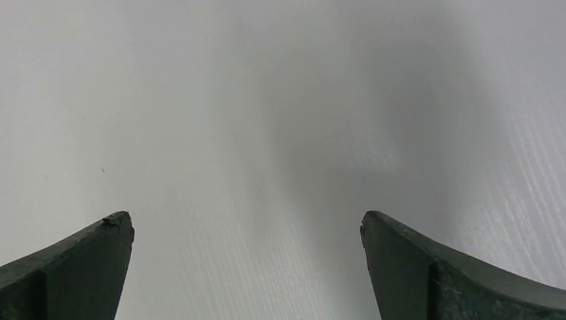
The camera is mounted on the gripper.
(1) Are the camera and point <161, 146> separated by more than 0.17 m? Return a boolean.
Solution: True
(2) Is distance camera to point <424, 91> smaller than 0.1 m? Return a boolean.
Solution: False
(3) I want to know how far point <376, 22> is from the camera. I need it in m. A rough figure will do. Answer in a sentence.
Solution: Its depth is about 0.27 m.
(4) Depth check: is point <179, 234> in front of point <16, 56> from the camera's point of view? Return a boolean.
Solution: True
